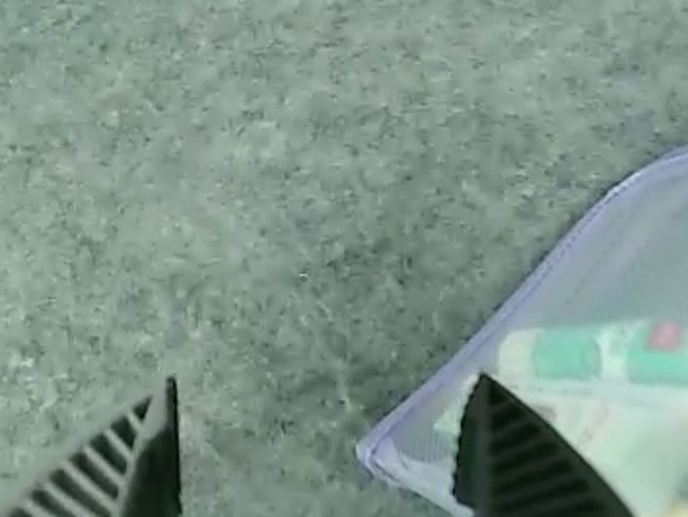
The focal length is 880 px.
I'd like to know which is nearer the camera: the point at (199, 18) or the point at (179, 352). The point at (179, 352)
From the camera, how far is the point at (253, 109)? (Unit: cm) 30.3 cm
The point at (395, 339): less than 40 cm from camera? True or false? True
